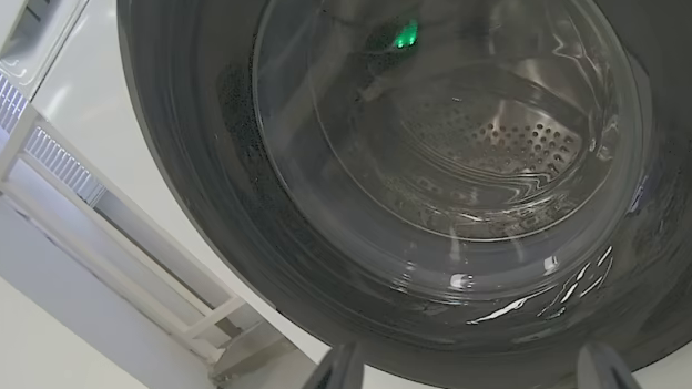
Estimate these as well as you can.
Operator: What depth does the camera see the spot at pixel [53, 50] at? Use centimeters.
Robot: Approximately 48.5 cm.
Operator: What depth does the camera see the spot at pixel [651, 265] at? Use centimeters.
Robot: Approximately 34.8 cm.
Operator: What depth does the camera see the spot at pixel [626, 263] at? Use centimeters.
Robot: Approximately 36.2 cm.
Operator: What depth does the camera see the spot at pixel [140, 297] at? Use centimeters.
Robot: Approximately 193.8 cm.
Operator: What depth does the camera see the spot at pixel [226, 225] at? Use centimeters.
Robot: Approximately 49.4 cm.
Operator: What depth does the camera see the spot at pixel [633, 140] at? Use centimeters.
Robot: Approximately 35.2 cm.
